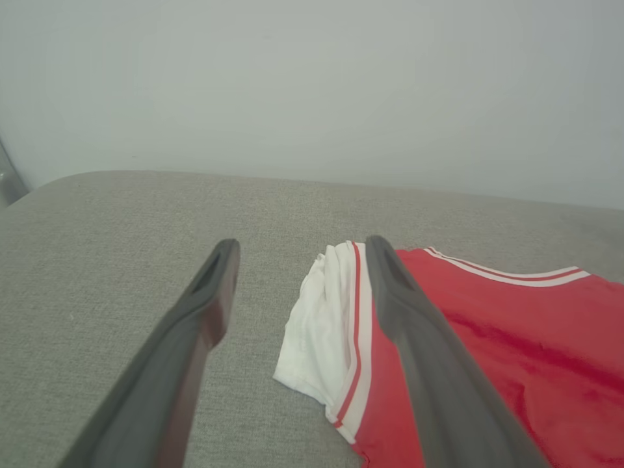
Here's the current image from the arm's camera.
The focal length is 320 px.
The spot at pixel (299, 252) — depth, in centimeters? Along the camera's viewing axis, the spot at pixel (299, 252) is 31.8 cm out.
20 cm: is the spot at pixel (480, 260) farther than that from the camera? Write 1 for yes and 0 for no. 1
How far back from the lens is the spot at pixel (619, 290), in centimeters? The range from the camera to the spot at pixel (619, 290) is 27.8 cm.
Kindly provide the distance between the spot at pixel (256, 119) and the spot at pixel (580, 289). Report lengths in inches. The Euclidean distance from the spot at pixel (256, 119) to the spot at pixel (580, 289) measures 20.8 in.
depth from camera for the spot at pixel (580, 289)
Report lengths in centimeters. The camera sees the spot at pixel (580, 289) at a depth of 28.0 cm.
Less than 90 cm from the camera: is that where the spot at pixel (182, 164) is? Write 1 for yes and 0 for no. 1
